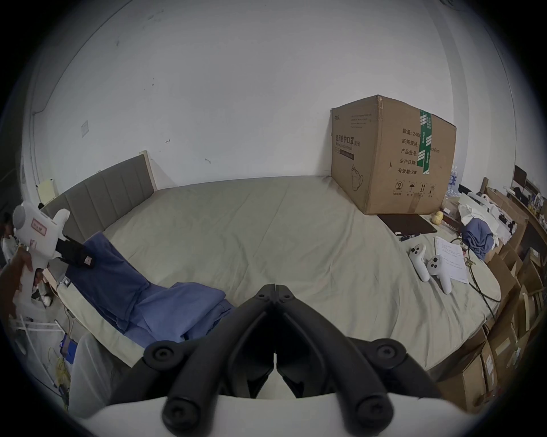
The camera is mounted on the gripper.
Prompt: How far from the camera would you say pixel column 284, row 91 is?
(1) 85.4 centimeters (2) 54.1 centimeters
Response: 1

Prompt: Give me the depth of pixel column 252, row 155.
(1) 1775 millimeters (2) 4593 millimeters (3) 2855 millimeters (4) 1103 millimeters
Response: 4

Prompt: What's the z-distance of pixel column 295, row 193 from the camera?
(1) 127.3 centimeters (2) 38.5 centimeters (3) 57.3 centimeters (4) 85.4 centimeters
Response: 4

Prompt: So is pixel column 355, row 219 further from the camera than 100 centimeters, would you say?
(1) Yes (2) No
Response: 2

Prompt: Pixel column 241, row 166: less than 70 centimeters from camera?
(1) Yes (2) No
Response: 2

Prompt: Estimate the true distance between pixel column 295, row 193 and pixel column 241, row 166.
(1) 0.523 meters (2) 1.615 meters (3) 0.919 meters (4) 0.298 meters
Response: 1

